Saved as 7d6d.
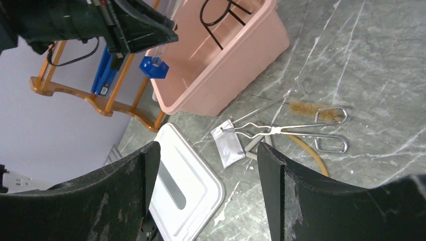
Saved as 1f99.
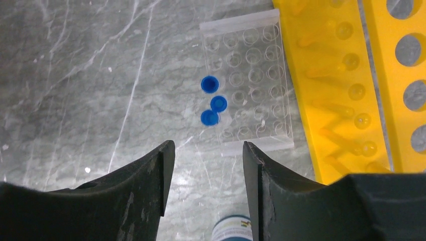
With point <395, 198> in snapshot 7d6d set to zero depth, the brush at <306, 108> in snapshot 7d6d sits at 36.0 cm.
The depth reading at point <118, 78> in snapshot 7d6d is 57.2 cm.
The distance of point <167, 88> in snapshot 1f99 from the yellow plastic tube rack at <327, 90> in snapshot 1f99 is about 17.3 cm.
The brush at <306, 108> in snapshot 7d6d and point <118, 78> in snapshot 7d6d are 46.7 cm apart.
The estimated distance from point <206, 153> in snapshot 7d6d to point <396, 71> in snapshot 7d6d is 39.3 cm.
